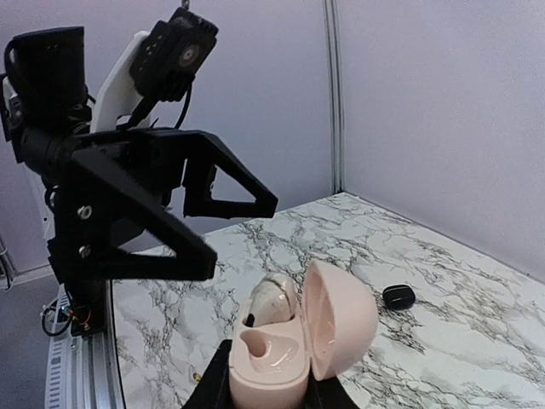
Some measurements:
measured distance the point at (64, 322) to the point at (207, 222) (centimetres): 45
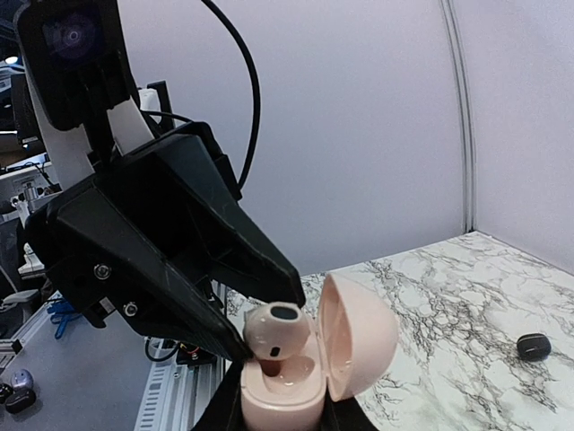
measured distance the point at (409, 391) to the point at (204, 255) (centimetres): 35
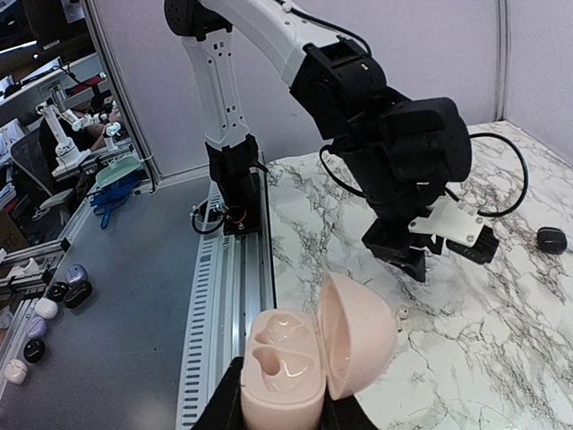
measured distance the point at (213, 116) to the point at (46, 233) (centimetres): 299
